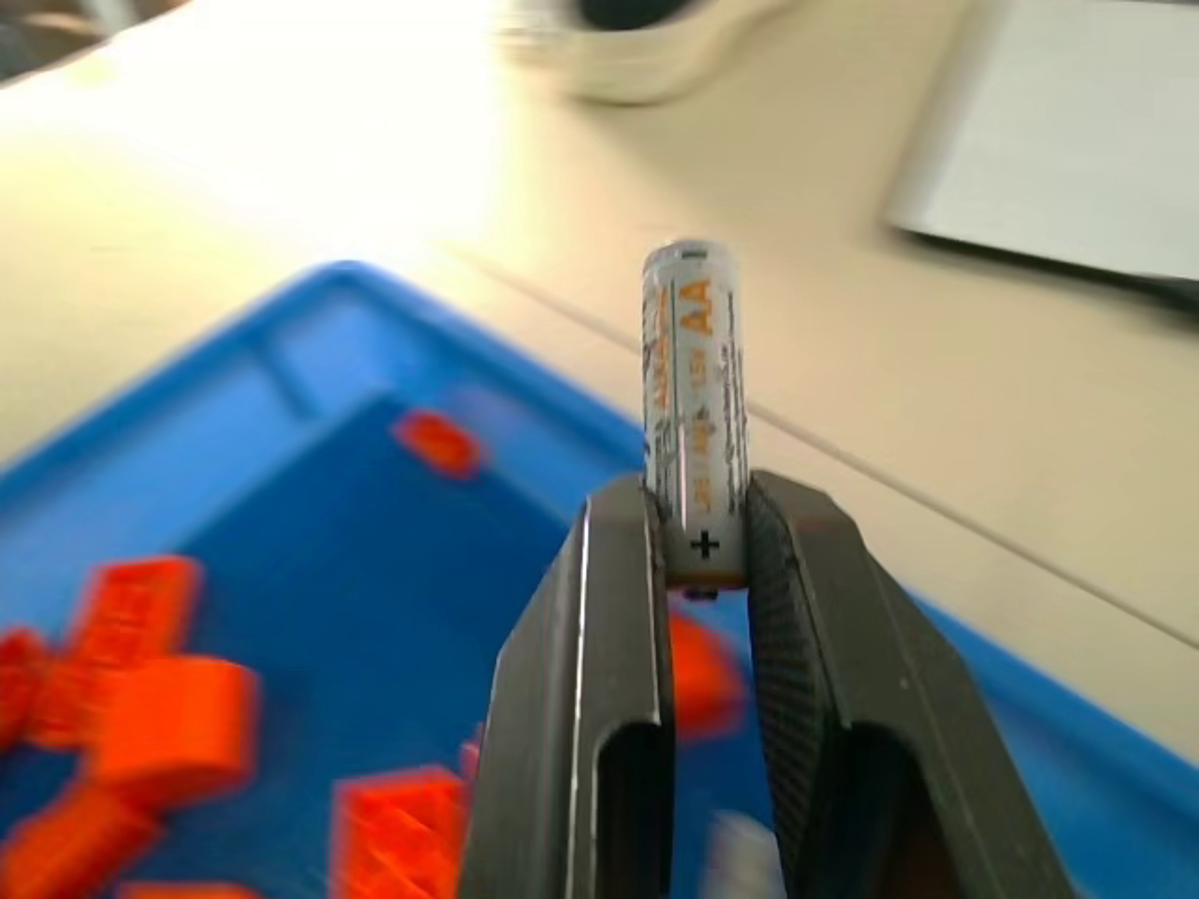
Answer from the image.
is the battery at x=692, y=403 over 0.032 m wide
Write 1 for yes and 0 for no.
0
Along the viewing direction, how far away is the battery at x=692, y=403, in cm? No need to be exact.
10 cm.
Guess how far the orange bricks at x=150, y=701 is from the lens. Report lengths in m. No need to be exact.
0.19 m.
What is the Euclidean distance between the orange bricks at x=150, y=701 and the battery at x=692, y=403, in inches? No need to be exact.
7 in.
